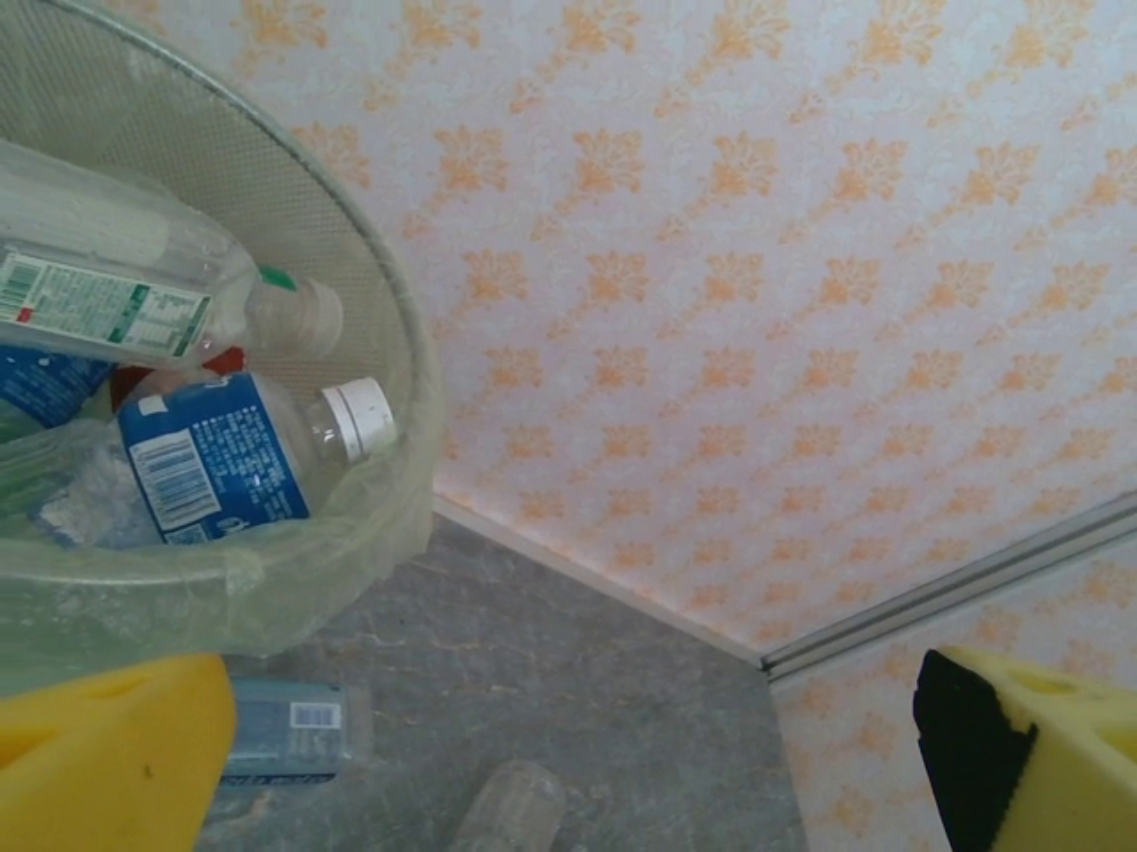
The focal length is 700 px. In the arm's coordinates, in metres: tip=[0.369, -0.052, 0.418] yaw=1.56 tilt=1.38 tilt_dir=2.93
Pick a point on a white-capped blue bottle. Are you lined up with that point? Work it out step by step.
White-capped blue bottle: at (240, 453)
Going straight down, the gripper lands: below the image
Error right in the image ≈ -0.026 m
Error up in the image ≈ 0.123 m
Image right, in the arm's axes = (cos(yaw), sin(yaw)) = (cos(1.56), sin(1.56)) = (0.011, 1.000)
Image up, in the arm's axes = (-sin(yaw), cos(yaw)) = (-1.000, 0.011)
Move = error right * image right + error up * image up = -0.026 * (0.011, 1.000) + 0.123 * (-1.000, 0.011) = (-0.123, -0.025) m
New position = tip + move = (0.369, -0.052) + (-0.123, -0.025) = (0.246, -0.077) m
Distance to move = sqrt((-0.123)^2 + (-0.025)^2) = 0.126 m
Lined up (within 0.02 m)? 0.126 >= 0.02, so no
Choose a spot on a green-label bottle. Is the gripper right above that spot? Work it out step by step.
Green-label bottle: at (125, 284)
Going straight down, the gripper lands: below the image
Error right in the image ≈ -0.087 m
Error up in the image ≈ 0.174 m
Image right, in the arm's axes = (cos(yaw), sin(yaw)) = (cos(1.56), sin(1.56)) = (0.011, 1.000)
Image up, in the arm's axes = (-sin(yaw), cos(yaw)) = (-1.000, 0.011)
Move = error right * image right + error up * image up = -0.087 * (0.011, 1.000) + 0.174 * (-1.000, 0.011) = (-0.175, -0.085) m
New position = tip + move = (0.369, -0.052) + (-0.175, -0.085) = (0.194, -0.137) m
Distance to move = sqrt((-0.175)^2 + (-0.085)^2) = 0.195 m
Lined up (within 0.02 m)? 0.195 >= 0.02, so no
